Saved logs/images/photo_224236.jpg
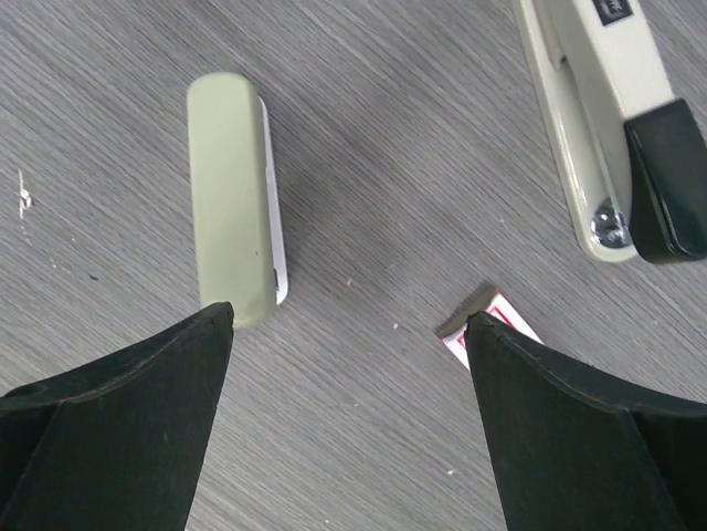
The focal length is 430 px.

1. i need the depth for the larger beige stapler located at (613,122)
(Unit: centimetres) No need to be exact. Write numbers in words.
Eighteen centimetres.
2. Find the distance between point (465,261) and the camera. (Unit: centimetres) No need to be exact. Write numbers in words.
Twenty-three centimetres.
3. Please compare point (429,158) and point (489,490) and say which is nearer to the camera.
Point (429,158).
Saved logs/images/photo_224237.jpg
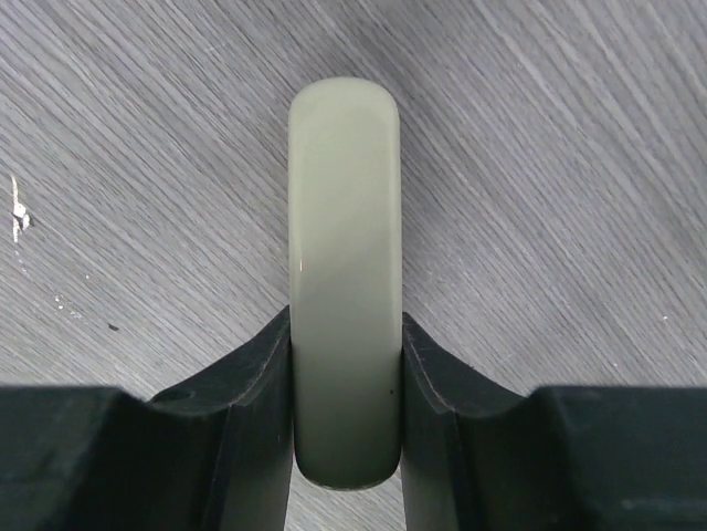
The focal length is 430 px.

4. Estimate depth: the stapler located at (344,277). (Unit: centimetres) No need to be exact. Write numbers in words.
Ten centimetres.
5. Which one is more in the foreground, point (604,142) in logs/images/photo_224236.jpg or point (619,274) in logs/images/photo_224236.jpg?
Point (604,142) in logs/images/photo_224236.jpg.
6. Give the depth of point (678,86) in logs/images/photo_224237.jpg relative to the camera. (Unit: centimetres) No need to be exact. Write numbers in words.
Fourteen centimetres.
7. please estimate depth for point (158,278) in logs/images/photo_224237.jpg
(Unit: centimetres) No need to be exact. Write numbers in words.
Sixteen centimetres.
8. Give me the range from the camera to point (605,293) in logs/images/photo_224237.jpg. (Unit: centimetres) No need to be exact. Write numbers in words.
Sixteen centimetres.
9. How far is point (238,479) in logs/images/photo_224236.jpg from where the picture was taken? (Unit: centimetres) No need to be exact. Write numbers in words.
Twenty-four centimetres.
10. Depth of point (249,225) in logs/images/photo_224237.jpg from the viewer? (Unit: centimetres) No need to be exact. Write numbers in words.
Fifteen centimetres.
